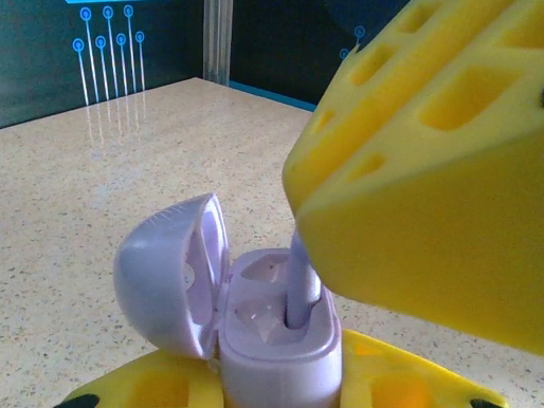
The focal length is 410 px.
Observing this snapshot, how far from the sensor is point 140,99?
65.5cm

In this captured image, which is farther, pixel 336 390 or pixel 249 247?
pixel 249 247

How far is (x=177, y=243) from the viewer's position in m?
0.062

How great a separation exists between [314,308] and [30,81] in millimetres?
589

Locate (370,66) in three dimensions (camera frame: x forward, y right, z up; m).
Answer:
(0.080, 0.019, 0.027)

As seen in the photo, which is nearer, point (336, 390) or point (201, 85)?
point (336, 390)

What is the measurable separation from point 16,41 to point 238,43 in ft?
1.270

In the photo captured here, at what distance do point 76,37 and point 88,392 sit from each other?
61.3cm

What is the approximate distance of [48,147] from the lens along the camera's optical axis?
0.487m

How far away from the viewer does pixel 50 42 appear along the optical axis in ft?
1.760

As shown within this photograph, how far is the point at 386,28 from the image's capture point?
0.083 metres

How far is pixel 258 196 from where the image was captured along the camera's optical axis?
0.440 meters

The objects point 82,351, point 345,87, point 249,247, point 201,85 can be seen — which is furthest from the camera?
point 201,85

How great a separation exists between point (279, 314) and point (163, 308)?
0.021 meters

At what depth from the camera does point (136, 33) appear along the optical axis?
2.112 ft

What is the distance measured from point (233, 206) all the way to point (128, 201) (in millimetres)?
103

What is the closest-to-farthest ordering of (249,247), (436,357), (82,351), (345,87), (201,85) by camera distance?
(345,87) → (82,351) → (436,357) → (249,247) → (201,85)

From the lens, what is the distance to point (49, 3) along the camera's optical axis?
1.703 feet

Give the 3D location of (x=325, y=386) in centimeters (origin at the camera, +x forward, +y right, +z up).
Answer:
(6.1, 0.8, -2.7)

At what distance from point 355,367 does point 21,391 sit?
239 mm

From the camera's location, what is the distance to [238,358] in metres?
0.060

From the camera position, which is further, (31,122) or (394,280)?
(31,122)

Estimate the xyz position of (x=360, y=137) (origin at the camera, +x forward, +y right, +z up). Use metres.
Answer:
(0.070, 0.015, 0.011)
